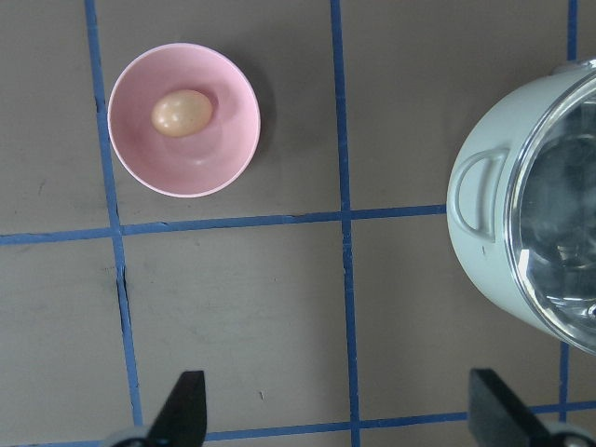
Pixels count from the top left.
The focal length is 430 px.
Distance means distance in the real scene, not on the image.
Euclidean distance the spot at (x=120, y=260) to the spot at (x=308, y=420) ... 0.271 m
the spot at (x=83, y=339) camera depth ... 0.463 m
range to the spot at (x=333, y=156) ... 0.447 m
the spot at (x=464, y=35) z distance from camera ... 0.435 m
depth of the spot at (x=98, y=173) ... 0.442 m
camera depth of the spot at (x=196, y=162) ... 0.435 m
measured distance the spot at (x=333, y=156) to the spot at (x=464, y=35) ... 0.179 m
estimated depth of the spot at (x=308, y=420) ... 0.483 m
